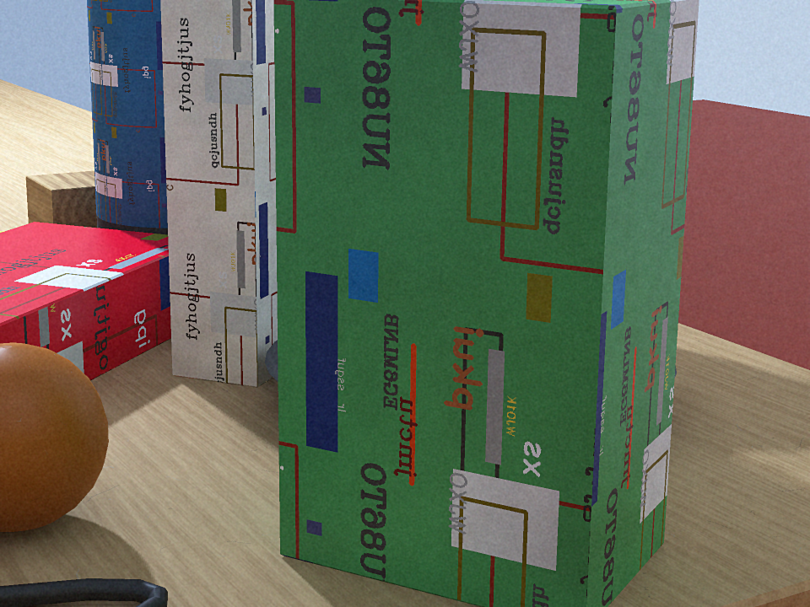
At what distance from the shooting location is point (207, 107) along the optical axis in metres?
0.543

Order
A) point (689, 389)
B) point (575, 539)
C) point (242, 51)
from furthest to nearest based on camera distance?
point (689, 389)
point (242, 51)
point (575, 539)

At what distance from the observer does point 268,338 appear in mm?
569

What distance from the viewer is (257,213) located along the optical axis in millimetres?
548

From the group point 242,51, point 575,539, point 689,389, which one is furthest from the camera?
point 689,389

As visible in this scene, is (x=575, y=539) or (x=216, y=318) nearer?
(x=575, y=539)

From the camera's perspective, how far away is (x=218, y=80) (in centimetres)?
53.8

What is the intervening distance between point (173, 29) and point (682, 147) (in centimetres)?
23.1

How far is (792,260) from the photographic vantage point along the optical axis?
3464 mm

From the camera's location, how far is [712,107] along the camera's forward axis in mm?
6377

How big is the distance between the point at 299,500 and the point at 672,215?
0.435ft

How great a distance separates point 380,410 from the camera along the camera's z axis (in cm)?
38.7

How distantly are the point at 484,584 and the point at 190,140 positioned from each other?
0.240 metres

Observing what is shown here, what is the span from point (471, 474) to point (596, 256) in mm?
71

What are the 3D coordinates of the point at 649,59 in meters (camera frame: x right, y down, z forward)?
(0.061, -0.061, 0.355)

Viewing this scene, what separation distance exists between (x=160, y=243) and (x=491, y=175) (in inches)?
12.37

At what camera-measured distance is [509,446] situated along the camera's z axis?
370mm

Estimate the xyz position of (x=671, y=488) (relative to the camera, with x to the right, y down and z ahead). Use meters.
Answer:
(0.088, 0.061, 0.470)

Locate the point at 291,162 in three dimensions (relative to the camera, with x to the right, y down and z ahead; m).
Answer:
(-0.031, -0.038, 0.383)

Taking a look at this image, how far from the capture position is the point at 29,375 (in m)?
0.410

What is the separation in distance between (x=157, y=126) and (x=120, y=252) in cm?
6.8

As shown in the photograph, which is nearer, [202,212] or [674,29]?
[674,29]

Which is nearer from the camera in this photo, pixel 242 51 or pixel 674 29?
pixel 674 29
